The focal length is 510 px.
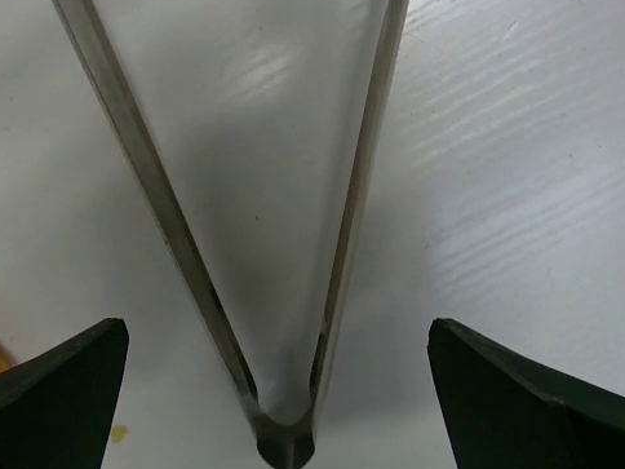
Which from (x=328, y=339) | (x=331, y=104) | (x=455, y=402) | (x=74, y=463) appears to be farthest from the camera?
(x=328, y=339)

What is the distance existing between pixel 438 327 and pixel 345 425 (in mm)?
76

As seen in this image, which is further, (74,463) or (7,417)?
(74,463)

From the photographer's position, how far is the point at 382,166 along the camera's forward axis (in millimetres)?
162

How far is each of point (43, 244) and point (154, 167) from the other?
51 millimetres

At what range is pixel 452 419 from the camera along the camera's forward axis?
5.14 inches

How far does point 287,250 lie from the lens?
0.563ft

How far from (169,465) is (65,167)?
128 mm

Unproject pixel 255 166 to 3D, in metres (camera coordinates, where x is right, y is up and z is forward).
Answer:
(-0.018, 0.022, 0.162)

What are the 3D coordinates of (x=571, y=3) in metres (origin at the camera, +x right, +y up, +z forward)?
(0.071, 0.064, 0.146)

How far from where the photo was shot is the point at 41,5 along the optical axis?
146 mm

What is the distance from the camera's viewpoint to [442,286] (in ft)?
0.576

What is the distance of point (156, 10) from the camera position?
146mm

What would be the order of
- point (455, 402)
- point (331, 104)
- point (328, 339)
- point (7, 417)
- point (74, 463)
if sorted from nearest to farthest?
point (7, 417) < point (74, 463) < point (455, 402) < point (331, 104) < point (328, 339)

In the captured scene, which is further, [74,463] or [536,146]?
[536,146]

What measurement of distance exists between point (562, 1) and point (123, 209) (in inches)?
5.71

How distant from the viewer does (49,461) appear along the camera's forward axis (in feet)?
0.313

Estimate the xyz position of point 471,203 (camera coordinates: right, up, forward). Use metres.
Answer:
(0.051, 0.010, 0.166)

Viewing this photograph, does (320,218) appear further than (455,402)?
Yes

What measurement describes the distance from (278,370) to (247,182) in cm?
7.2

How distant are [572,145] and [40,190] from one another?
0.170 m

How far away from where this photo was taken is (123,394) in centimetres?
19.3

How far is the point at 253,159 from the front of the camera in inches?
6.34
